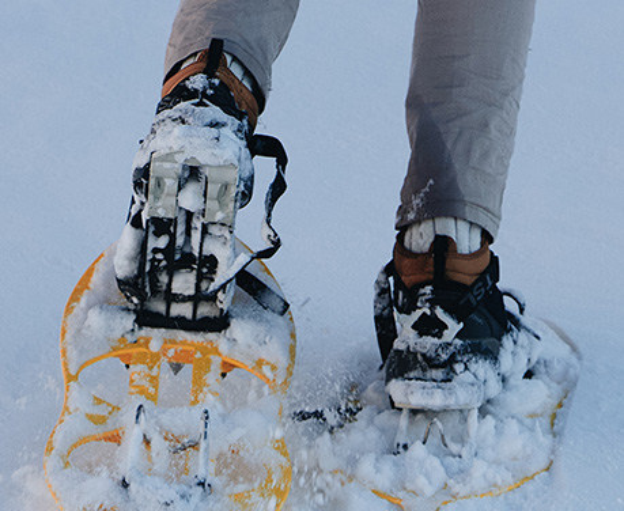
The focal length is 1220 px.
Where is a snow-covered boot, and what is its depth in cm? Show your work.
Position in the image: (193, 195)
Edges: (169, 325), (220, 42)
Apparent span = √((220 - 169)² + (325 - 42)²) = 288 px
Actual span ≈ 27.6 cm
Depth = focal length × actual span / apparent span = 1220 × 27.6 / 288 = 116.9 cm
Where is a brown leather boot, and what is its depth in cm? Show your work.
Position in the image: (441, 326)
Edges: (441, 237), (441, 409)
Apparent span = 409 - 237 = 172 px
Actual span ≈ 17.7 cm
Depth = focal length × actual span / apparent span = 1220 × 17.7 / 172 = 125.5 cm
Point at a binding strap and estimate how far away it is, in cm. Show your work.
Position in the image: (269, 203)
Edges: (242, 287), (279, 142)
Apparent span = √((279 - 242)² + (287 - 142)²) = 150 px
Actual span ≈ 15.3 cm
Depth = focal length × actual span / apparent span = 1220 × 15.3 / 150 = 124.4 cm
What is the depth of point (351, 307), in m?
1.578
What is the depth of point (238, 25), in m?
1.312
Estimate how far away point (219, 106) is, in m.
1.209
